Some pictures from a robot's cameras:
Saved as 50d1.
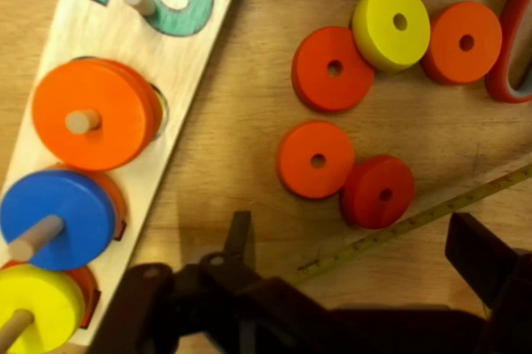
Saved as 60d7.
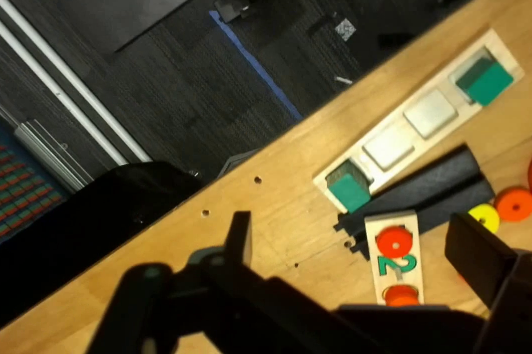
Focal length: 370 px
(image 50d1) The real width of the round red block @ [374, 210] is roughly 3.3 cm.
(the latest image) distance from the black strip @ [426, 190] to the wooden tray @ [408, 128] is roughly 7.0 cm
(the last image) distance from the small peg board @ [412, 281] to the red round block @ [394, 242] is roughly 6.6 cm
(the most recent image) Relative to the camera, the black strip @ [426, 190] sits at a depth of 38.3 cm.
